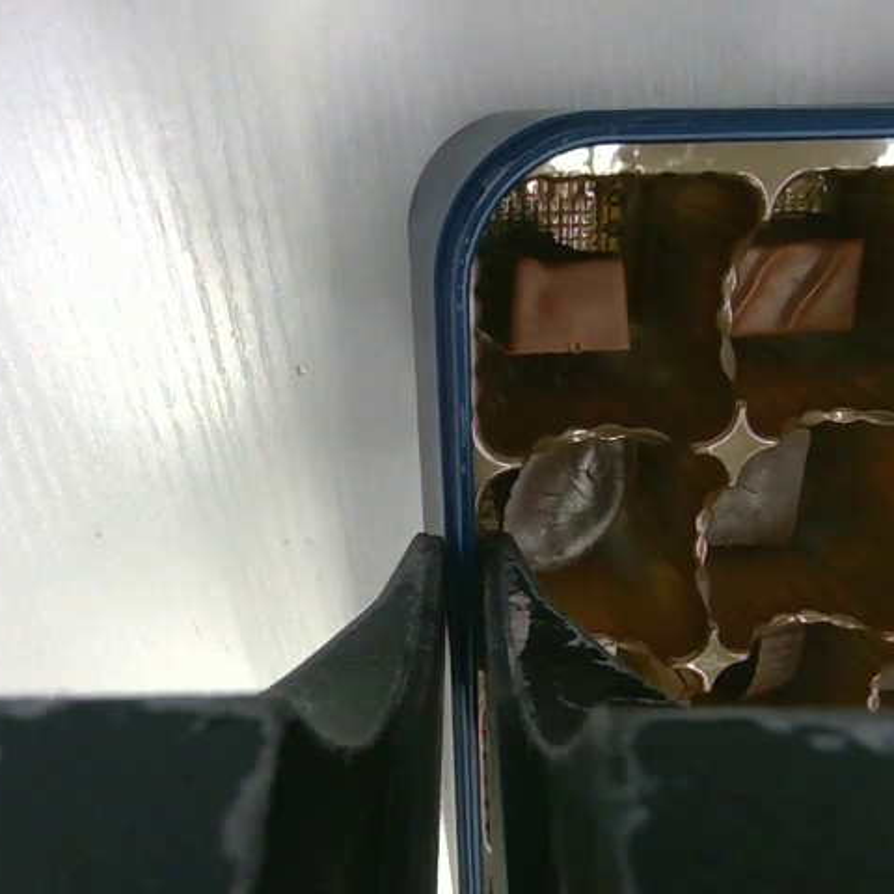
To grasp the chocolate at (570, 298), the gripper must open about 0.8 inches.
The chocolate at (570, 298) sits 5.3 inches from the camera.
